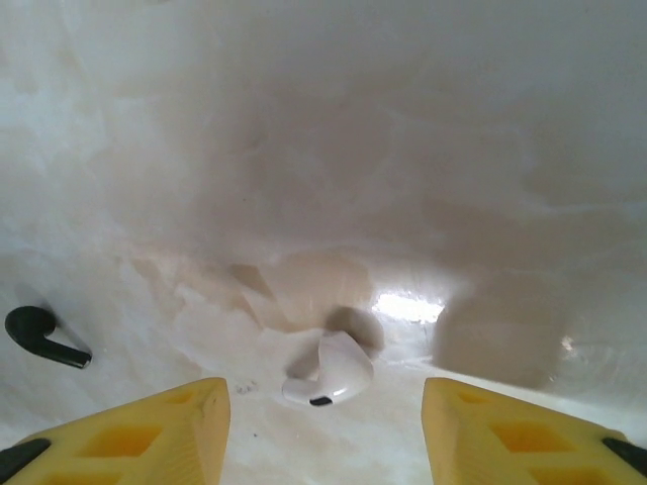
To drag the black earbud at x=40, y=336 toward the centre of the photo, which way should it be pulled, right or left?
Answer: Right.
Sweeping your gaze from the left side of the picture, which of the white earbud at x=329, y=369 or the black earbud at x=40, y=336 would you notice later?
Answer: The white earbud.
